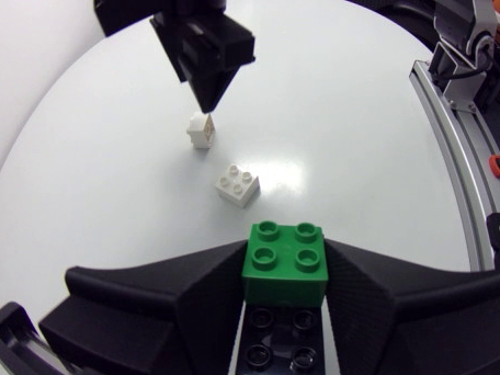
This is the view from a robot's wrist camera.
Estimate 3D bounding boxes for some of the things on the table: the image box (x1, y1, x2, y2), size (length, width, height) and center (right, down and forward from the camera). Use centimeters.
white toy brick: [215, 164, 259, 207]; [3.4, 3.2, 2.2]; [-1.2, 0.0, 24.6] cm
white toy brick: [186, 112, 215, 149]; [2.6, 2.6, 3.3]; [-5.5, -6.2, 28.2] cm

